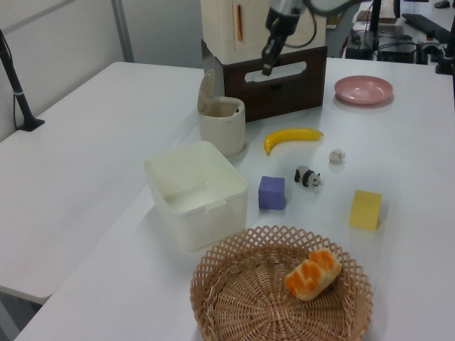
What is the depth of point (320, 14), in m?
0.88
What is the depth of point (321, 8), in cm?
85.6
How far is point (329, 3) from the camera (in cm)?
84.5
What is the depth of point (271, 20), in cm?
101.2
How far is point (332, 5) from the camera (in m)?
0.85
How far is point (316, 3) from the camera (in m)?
0.85
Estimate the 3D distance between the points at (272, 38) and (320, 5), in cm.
19.6
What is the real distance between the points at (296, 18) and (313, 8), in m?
0.14
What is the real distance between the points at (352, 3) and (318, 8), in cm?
6.5
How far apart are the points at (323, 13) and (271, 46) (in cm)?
19.0
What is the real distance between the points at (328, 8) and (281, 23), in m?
0.17
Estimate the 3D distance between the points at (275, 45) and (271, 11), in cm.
7.6
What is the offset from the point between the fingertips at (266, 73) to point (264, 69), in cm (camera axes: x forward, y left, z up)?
-2.1, 0.7, 0.6
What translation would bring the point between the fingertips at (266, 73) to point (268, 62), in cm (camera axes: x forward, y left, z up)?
-5.7, 0.0, 1.4
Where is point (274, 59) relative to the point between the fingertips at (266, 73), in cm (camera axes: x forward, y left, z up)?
-5.1, -1.5, 2.4
